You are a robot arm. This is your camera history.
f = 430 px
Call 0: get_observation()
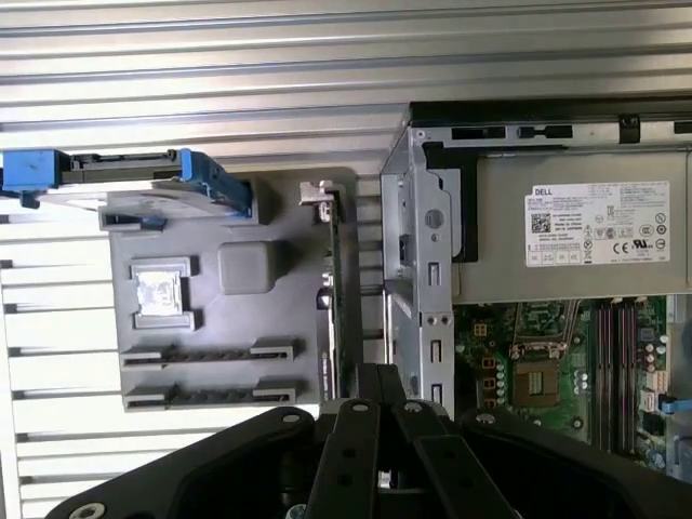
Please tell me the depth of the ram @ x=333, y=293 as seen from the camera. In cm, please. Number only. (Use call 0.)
30.2
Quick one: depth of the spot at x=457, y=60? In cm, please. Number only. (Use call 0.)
36.9
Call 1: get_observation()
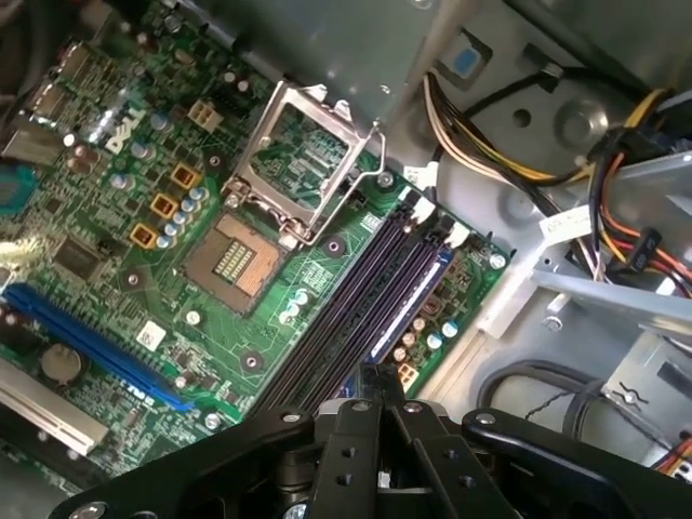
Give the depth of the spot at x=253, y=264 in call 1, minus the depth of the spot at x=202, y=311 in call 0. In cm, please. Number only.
-15.1
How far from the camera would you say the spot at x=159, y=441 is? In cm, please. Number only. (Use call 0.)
38.6
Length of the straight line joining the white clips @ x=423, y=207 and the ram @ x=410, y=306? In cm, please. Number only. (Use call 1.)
4.8
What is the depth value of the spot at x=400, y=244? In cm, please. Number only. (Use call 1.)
21.7
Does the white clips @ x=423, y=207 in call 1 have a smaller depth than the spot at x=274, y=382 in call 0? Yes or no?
yes
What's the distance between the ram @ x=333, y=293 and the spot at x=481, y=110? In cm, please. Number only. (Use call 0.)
15.4
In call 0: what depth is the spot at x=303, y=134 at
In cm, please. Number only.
37.1
